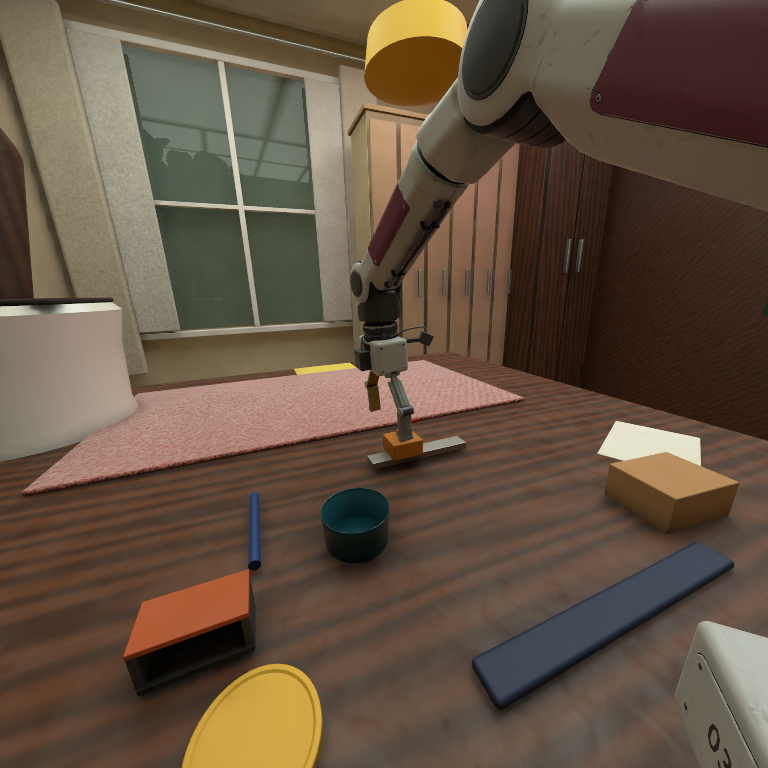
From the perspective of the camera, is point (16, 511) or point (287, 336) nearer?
point (16, 511)

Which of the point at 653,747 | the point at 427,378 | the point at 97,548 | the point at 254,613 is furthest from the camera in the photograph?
the point at 427,378

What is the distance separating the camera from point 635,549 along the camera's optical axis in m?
0.43

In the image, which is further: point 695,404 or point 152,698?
point 695,404

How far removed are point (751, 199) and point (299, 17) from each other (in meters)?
3.32

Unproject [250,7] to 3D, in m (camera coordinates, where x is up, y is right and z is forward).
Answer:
(2.535, -0.899, 2.123)

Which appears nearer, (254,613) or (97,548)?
(254,613)

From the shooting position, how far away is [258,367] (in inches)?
109.80

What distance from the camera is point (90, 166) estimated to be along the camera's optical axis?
77.45 inches

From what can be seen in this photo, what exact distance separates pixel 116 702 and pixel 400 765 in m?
0.26

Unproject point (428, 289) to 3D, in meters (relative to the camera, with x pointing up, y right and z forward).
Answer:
(0.741, 0.349, 2.473)

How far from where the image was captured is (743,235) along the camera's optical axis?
195.9 centimetres

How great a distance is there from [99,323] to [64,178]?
77.91 inches

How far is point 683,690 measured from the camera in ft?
0.71

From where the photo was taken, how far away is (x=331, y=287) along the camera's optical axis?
106.66 inches

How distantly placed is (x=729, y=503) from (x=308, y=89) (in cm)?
314.5

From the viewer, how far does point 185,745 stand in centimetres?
25.4

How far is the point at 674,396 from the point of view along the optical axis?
239.9cm

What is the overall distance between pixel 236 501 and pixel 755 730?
598 mm

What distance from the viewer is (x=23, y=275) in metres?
0.81

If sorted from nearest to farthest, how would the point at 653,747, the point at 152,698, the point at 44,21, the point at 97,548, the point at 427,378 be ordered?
1. the point at 653,747
2. the point at 152,698
3. the point at 97,548
4. the point at 427,378
5. the point at 44,21

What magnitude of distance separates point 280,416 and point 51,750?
0.68 meters

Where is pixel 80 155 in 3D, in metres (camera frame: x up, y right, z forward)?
(1.405, -1.866, 1.939)
